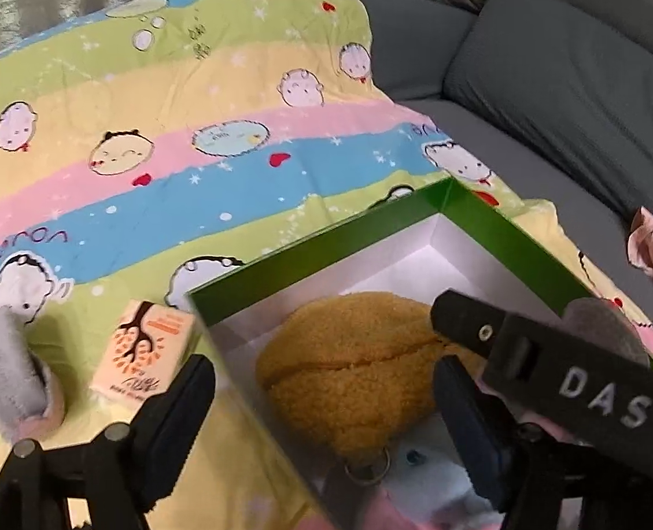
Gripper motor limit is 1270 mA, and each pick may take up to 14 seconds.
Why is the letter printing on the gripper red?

It isn't red; it's white.

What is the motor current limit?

1270 mA.

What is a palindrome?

A palindrome is a word or phrase that reads the same forwards and backwards.

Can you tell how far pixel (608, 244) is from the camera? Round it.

Maybe 40 centimetres.

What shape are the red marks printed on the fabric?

The red marks are heart-shaped.

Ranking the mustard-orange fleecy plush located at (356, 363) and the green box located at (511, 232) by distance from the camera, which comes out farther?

The green box sits farther back.

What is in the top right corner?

A dark grey sofa cushion.

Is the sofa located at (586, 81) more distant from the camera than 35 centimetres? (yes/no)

Yes

